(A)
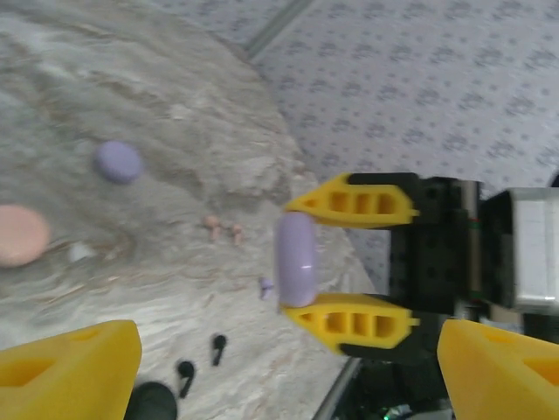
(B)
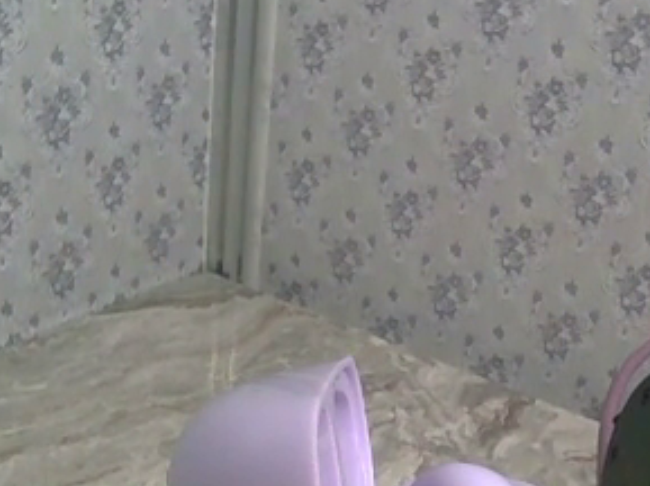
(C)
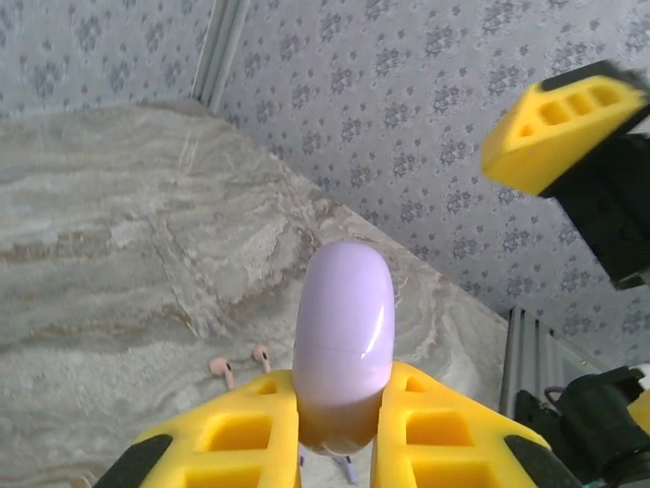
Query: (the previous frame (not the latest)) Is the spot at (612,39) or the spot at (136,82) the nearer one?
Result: Looks like the spot at (612,39).
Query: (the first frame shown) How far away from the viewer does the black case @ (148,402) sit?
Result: Maybe 280 millimeters.
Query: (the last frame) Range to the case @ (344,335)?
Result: I'd say 74 millimeters.
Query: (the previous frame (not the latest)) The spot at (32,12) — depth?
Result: Around 713 millimeters.
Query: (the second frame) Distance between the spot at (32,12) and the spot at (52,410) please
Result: 294 millimeters
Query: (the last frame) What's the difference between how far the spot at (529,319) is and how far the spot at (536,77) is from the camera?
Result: 119 millimeters, approximately.
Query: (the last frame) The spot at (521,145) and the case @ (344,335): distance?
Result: It comes to 112 millimeters.
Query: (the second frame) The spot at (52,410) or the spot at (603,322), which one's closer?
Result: The spot at (52,410) is nearer.
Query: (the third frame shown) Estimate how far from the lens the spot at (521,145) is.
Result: Close to 145 millimeters.
